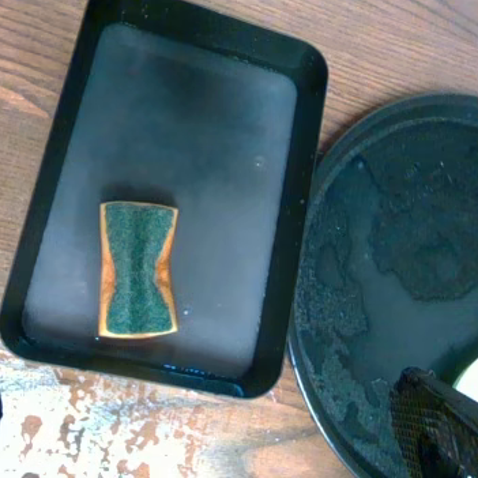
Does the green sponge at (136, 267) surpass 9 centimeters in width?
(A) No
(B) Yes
(A)

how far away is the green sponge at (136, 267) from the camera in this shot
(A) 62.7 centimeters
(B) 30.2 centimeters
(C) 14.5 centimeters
(B)

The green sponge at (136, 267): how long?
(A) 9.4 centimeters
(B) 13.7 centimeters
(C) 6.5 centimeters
(A)

